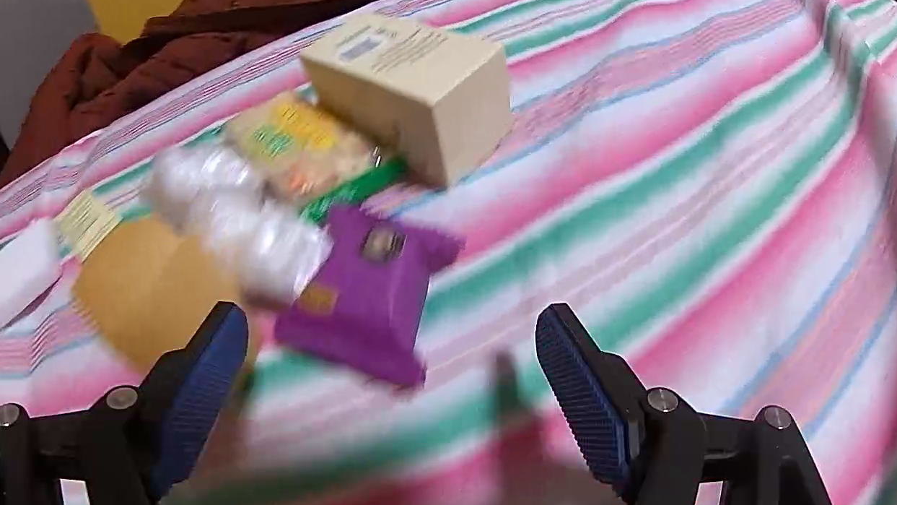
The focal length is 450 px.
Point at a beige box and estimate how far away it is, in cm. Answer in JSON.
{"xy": [426, 92], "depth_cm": 17.5}
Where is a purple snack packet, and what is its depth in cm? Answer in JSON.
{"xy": [358, 313], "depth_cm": 14.0}
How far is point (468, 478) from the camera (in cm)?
11.4
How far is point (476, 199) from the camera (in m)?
0.195
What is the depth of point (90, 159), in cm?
31.6
